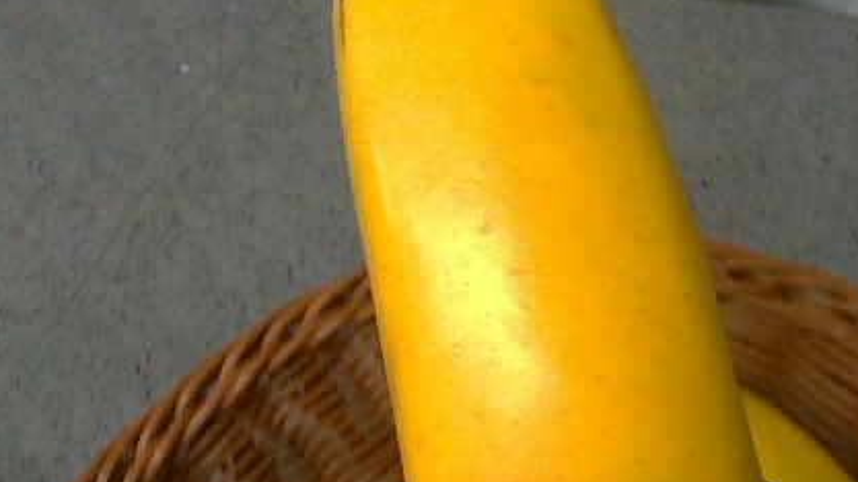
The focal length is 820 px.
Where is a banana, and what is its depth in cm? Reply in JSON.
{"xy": [550, 373], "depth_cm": 7.3}
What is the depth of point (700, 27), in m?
0.363
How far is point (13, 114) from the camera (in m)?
0.378
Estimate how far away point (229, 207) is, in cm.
33.1
